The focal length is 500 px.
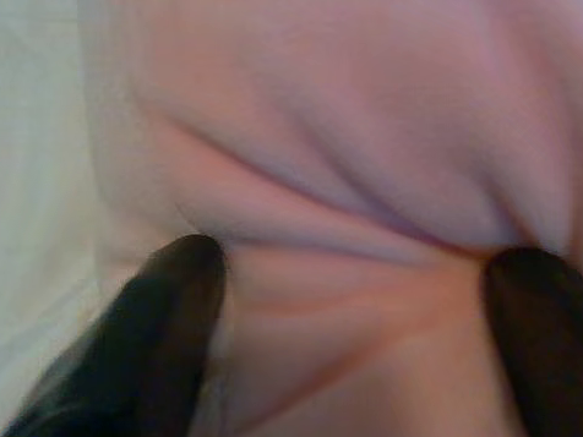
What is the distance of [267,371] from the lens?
0.298ft

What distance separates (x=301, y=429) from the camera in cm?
8.7

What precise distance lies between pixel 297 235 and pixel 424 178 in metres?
0.025

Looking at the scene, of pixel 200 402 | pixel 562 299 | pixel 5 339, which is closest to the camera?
pixel 562 299

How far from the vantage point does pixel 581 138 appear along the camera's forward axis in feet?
0.249

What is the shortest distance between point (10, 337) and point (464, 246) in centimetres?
14.7

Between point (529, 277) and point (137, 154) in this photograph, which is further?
point (137, 154)

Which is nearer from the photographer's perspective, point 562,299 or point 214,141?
point 562,299

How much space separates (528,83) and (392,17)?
0.079 ft

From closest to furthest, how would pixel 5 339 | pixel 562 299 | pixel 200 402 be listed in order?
pixel 562 299 → pixel 200 402 → pixel 5 339

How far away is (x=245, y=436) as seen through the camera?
0.090m

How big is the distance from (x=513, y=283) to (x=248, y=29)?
0.062 m

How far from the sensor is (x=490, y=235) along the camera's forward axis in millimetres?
86

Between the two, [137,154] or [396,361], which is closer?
[396,361]

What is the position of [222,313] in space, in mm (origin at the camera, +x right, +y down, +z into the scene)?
(-13, 18, 95)

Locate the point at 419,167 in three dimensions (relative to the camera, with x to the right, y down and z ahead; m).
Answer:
(0.022, -0.009, 0.085)

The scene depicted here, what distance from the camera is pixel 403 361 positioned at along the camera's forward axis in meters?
0.086

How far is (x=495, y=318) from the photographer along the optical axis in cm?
8.5

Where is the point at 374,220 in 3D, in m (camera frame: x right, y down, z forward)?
(0.015, 0.000, 0.091)

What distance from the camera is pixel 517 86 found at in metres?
0.078

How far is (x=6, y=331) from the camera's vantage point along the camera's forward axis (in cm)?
16.6

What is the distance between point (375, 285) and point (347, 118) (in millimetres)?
30

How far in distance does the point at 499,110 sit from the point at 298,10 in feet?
0.122
